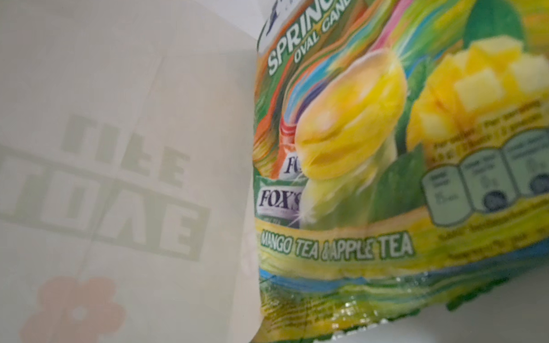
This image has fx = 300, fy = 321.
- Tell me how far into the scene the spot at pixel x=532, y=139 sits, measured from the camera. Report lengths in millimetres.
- ~58 millimetres
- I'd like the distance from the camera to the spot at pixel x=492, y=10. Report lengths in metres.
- ~0.067 metres
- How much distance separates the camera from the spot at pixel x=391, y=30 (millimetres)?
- ~92 millimetres
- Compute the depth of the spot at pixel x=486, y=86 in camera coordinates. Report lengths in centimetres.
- ~6.6 centimetres
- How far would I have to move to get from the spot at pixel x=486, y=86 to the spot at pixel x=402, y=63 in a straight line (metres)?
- ~0.026 metres
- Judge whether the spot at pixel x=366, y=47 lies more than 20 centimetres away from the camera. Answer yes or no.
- No
